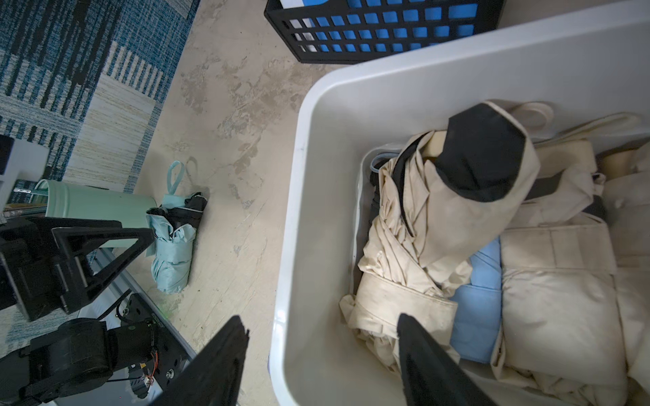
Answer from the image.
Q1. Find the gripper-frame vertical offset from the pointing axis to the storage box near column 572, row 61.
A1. 0.096 meters up

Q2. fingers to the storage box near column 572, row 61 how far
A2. 0.180 meters

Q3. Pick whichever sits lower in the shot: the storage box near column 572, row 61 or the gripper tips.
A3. the gripper tips

